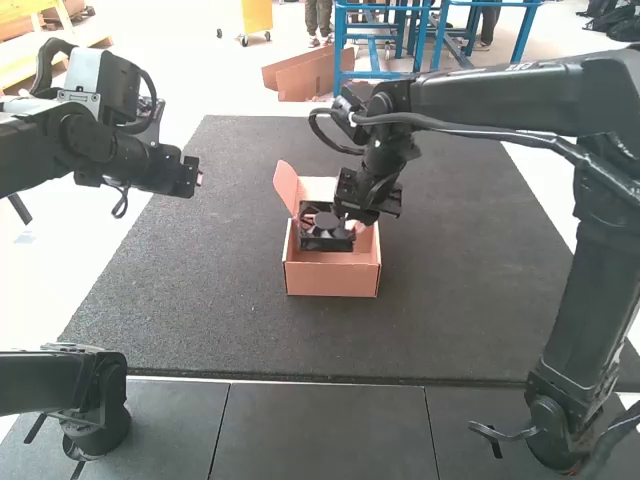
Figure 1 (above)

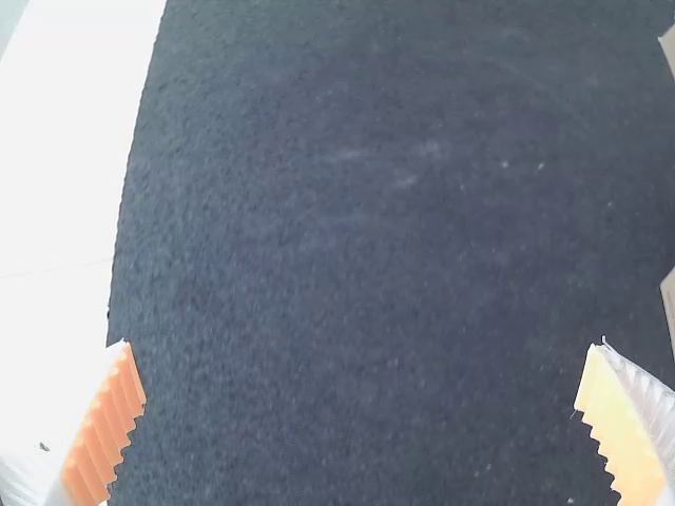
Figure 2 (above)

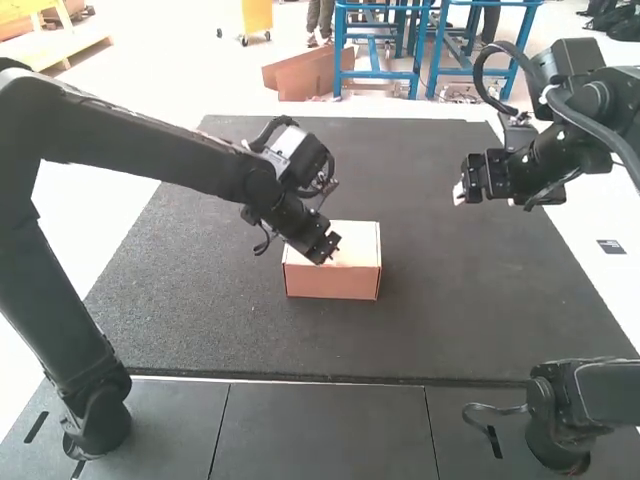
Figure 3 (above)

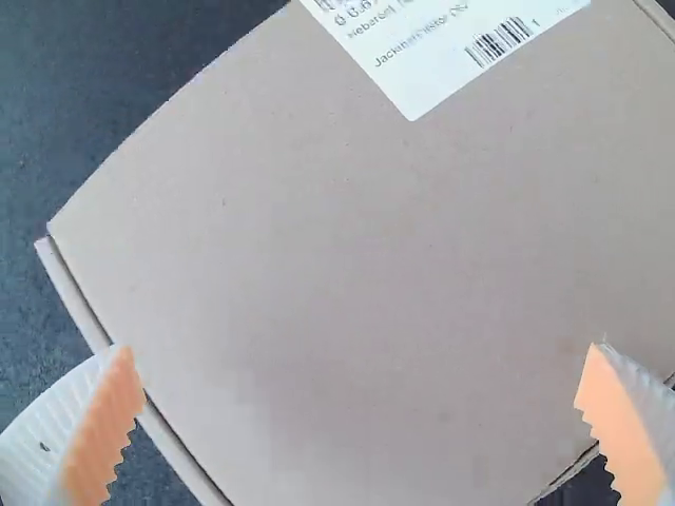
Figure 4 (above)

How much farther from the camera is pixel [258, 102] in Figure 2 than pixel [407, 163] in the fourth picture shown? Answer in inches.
12.0 in.
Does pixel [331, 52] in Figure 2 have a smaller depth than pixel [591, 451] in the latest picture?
No.
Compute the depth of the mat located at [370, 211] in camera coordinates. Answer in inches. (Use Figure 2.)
15.2 in.
